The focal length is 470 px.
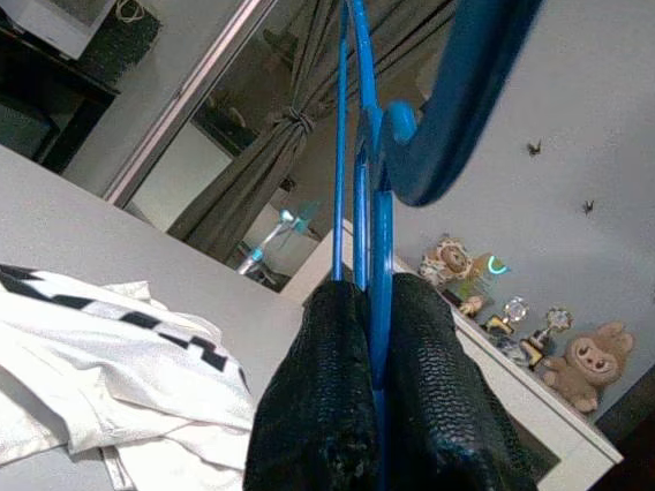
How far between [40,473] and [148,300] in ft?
0.848

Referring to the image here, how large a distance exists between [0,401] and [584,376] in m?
1.214

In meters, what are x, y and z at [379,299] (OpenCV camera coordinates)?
(0.009, 0.009, 0.075)

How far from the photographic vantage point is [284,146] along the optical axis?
149.0 centimetres

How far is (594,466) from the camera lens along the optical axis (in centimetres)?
85.1

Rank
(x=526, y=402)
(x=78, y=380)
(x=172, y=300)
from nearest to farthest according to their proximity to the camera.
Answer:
(x=78, y=380)
(x=172, y=300)
(x=526, y=402)

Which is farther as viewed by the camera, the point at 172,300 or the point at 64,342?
the point at 172,300

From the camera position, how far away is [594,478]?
84.8cm

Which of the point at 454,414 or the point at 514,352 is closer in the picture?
the point at 454,414

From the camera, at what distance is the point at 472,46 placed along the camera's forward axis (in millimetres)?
50

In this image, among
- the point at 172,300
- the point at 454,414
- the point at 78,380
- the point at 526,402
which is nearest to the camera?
the point at 454,414

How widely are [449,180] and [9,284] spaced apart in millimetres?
362

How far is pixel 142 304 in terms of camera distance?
1.374 ft

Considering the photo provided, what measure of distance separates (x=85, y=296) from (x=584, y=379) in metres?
1.163

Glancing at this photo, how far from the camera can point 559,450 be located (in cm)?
87.1

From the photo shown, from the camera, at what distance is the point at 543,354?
3.955 feet

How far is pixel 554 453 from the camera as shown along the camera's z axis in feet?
2.869

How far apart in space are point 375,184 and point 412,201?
1.5cm

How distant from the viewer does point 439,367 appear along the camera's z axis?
0.065m

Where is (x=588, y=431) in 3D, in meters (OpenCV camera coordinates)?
(0.498, 0.355, 0.874)

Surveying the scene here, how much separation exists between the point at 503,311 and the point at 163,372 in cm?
110.9

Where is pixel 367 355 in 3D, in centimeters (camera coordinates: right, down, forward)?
(0.6, 1.7, 7.0)

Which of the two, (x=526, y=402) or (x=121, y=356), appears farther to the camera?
(x=526, y=402)
